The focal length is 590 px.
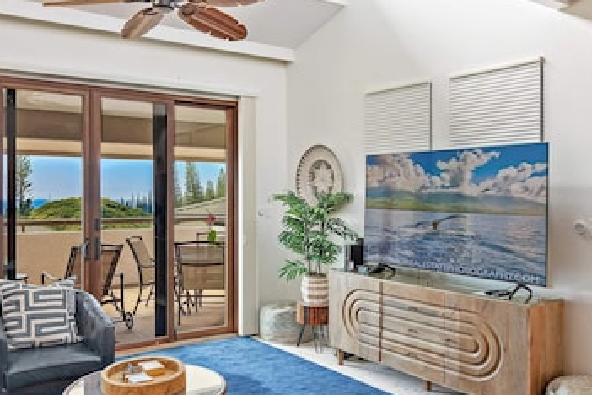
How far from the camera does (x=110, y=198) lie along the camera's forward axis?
17.4ft

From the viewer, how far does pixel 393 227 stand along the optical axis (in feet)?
15.1

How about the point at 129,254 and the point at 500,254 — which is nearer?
the point at 500,254

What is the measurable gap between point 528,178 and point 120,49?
3511 mm

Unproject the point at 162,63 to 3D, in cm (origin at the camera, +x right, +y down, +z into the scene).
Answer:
(-124, -125, 540)

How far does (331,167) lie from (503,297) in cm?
224

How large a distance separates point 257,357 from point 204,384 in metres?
2.14

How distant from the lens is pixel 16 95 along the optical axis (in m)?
4.74

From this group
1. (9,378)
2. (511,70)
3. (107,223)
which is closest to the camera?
(9,378)

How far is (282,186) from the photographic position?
6.25m

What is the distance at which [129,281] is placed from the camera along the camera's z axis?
550 cm

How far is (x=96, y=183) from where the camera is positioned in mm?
5171

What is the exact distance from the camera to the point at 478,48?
4.39m

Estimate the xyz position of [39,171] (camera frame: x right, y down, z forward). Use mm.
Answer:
(-2160, -221, 4889)

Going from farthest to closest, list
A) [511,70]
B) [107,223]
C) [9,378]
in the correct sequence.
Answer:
[107,223], [511,70], [9,378]

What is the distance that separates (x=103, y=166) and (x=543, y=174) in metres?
3.57

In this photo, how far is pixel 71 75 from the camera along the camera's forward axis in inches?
192

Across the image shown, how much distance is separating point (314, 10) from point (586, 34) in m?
2.47

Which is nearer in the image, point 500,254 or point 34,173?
point 500,254

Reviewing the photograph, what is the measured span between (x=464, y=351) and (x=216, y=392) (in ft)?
5.87

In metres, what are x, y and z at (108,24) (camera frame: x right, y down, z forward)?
(-1.60, -1.48, 4.94)

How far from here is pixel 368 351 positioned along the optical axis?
4.69m

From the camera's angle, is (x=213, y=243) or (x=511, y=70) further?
(x=213, y=243)
